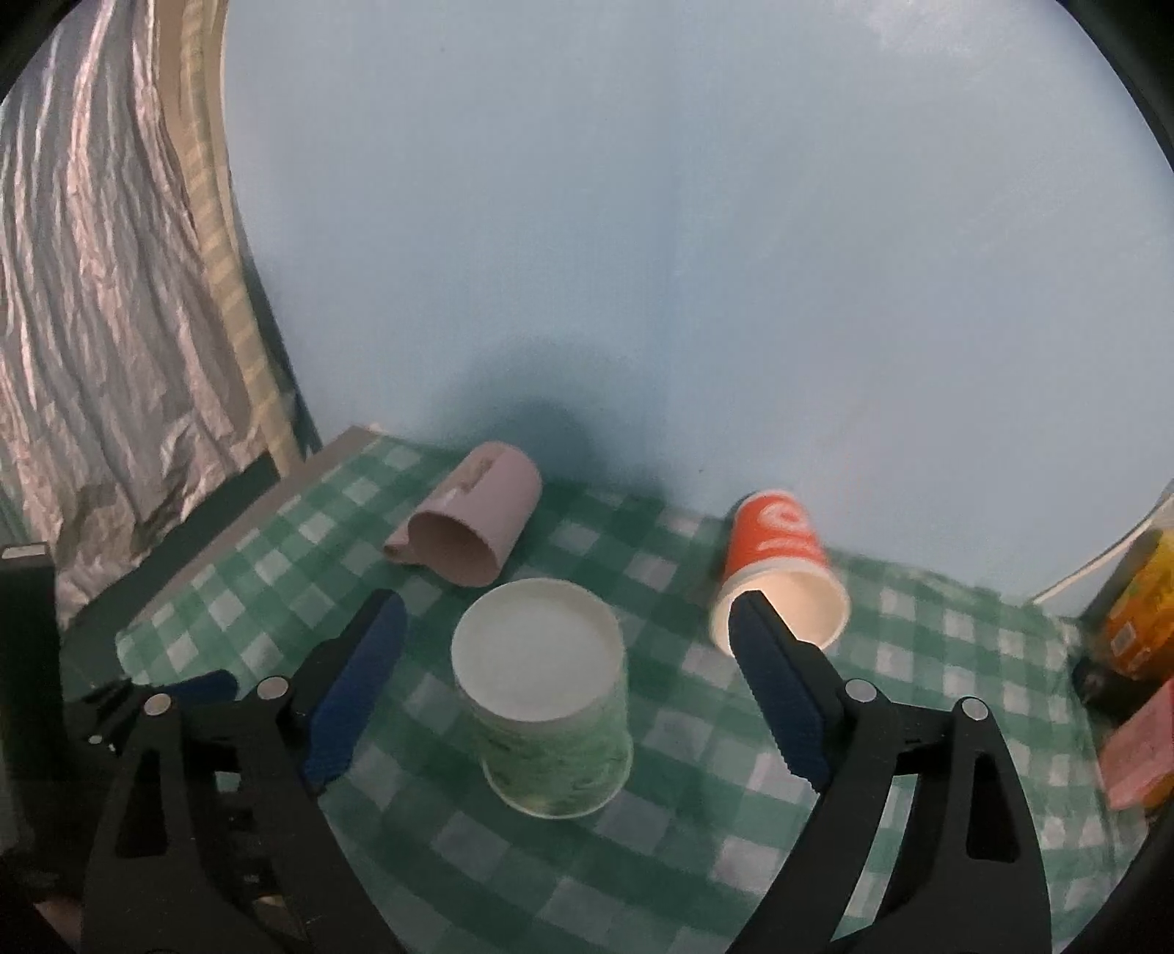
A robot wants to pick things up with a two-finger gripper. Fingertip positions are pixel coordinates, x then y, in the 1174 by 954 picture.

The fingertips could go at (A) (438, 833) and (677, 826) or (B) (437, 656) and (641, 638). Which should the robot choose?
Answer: B

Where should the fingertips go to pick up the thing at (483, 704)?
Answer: [[440, 699], [647, 684]]

